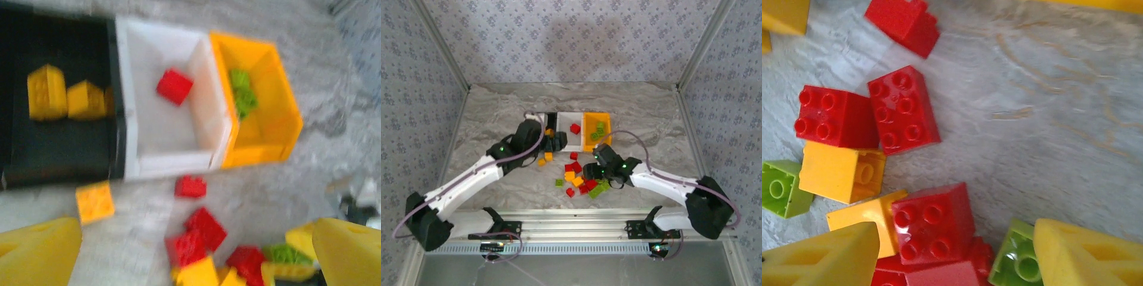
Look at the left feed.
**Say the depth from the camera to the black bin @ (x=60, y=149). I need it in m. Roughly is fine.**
It's 0.27 metres away.

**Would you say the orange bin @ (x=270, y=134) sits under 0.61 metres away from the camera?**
Yep.

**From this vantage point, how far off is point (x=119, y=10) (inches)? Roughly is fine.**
Roughly 15 inches.

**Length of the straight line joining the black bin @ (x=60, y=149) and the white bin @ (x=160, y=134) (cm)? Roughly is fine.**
roughly 12 centimetres

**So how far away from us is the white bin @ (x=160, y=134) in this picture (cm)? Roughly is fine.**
About 32 centimetres.

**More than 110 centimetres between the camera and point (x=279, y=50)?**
Nope.

